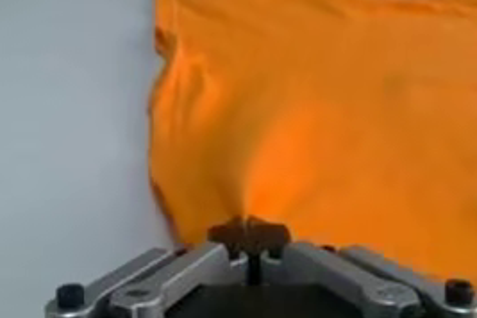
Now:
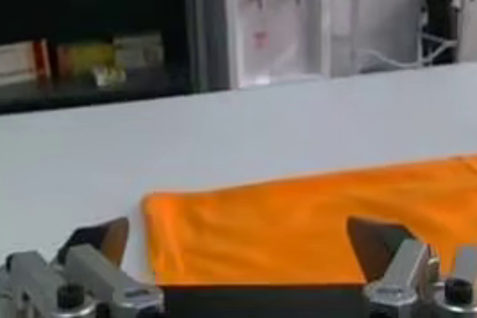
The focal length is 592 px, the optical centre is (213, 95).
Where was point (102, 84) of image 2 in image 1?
out of view
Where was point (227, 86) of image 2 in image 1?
hidden
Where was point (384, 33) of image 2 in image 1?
out of view
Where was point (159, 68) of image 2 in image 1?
out of view
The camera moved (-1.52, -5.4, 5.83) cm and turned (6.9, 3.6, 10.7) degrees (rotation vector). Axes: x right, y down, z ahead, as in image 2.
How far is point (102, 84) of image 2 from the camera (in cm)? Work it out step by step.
In image 1: out of view, so can't triangulate
Estimated depth ≈ 163.6 cm
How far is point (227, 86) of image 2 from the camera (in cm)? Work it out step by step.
In image 1: hidden, so can't triangulate
Estimated depth ≈ 161.5 cm
